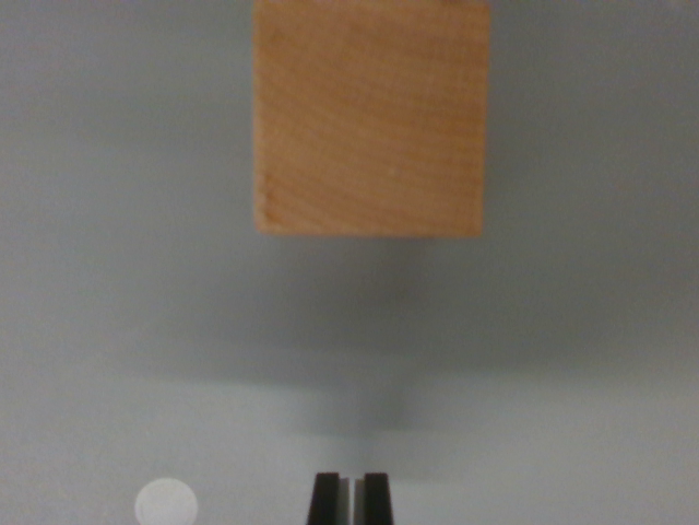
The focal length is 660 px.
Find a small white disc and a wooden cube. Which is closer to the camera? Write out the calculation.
Small white disc: pixel (165, 503), depth ≈ 17.0 cm
Wooden cube: pixel (370, 115), depth ≈ 12.4 cm
Compare the depths: 12.4 < 17.0
Answer: wooden cube
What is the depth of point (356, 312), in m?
0.17
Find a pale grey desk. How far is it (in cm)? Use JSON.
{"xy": [121, 275], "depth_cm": 16.6}
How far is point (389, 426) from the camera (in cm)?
17.3
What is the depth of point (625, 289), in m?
0.17
